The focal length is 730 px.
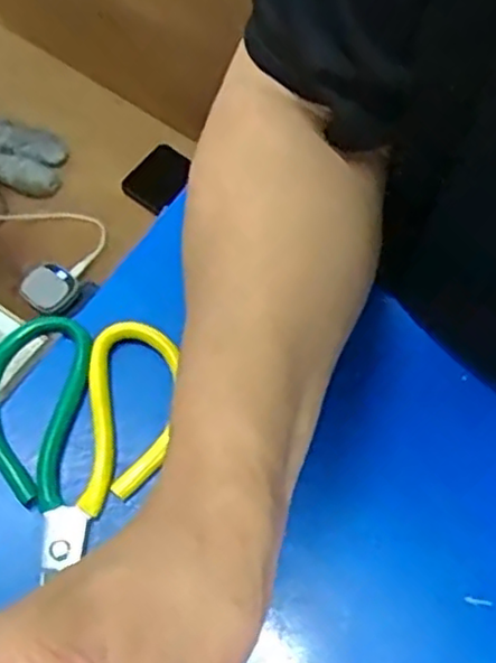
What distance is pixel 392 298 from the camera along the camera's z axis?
410 mm

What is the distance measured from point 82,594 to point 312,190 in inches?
8.02

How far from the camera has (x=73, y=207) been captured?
95.0 centimetres

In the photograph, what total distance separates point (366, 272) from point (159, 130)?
0.699m

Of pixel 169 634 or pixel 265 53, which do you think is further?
pixel 265 53

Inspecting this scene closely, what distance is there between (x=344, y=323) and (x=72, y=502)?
167mm

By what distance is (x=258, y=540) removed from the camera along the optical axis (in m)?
0.220

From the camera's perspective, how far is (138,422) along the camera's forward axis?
390 mm

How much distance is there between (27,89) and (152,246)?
1.041 metres

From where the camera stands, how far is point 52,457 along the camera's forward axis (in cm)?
38.0

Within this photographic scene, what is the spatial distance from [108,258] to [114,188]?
0.098 meters

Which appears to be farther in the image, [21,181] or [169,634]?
[21,181]

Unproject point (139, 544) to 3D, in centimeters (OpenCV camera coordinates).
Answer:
(-3.2, 6.3, 21.2)

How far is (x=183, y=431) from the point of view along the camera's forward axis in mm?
252

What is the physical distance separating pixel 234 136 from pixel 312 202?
44 mm

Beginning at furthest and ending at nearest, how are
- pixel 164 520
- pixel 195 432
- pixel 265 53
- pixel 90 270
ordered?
1. pixel 90 270
2. pixel 265 53
3. pixel 195 432
4. pixel 164 520

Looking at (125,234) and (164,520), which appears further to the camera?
(125,234)

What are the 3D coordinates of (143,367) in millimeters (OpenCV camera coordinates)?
(-56, 21, 403)

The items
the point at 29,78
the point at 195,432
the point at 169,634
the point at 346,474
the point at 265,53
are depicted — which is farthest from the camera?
the point at 29,78

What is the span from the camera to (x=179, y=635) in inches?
7.50

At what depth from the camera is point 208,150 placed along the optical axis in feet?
1.103

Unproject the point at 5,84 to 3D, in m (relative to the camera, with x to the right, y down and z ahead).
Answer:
(-0.401, -0.403, 1.319)

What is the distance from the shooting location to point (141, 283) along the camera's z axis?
0.423 metres
